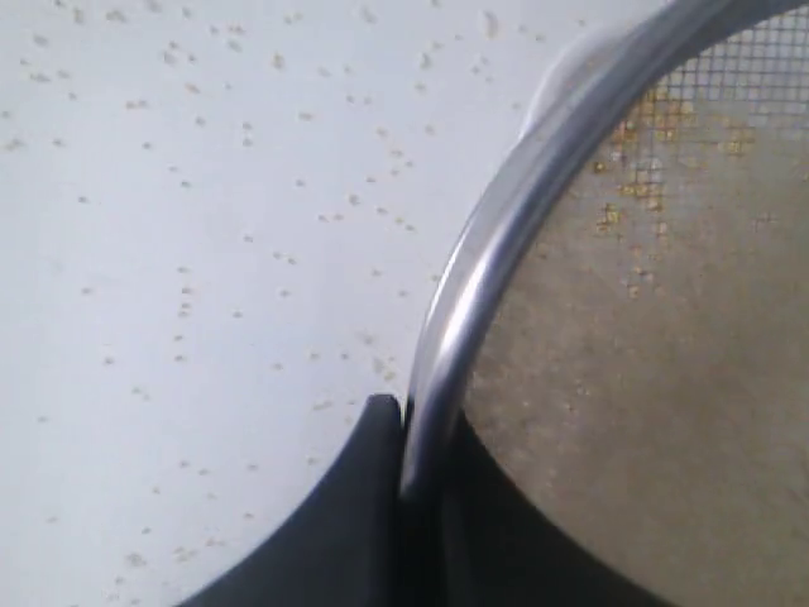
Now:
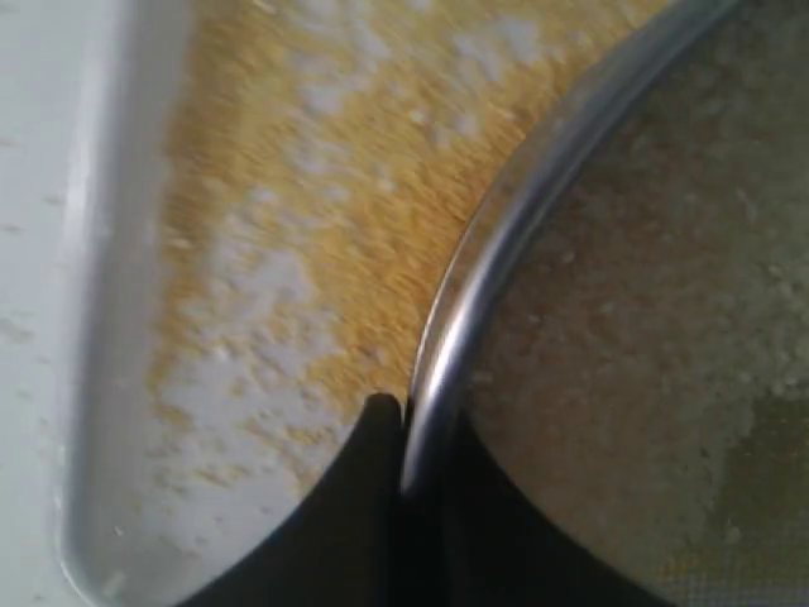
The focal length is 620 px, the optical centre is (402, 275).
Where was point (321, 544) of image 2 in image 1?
on the gripper
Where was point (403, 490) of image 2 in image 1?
on the gripper
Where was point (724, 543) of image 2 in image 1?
out of view
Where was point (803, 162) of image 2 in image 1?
out of view
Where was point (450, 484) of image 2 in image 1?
on the gripper
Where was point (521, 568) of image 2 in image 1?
on the gripper
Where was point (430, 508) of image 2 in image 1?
on the gripper
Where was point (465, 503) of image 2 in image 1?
on the gripper
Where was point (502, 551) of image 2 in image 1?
on the gripper
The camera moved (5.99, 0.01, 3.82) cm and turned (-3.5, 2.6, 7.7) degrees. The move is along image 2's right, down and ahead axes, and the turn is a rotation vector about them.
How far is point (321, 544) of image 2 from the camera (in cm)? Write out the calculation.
Same point in image 1: it moves with the camera, so can't triangulate
Estimated depth ≈ 7.0 cm
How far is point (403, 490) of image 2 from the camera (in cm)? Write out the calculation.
Same point in image 1: it moves with the camera, so can't triangulate
Estimated depth ≈ 8.9 cm
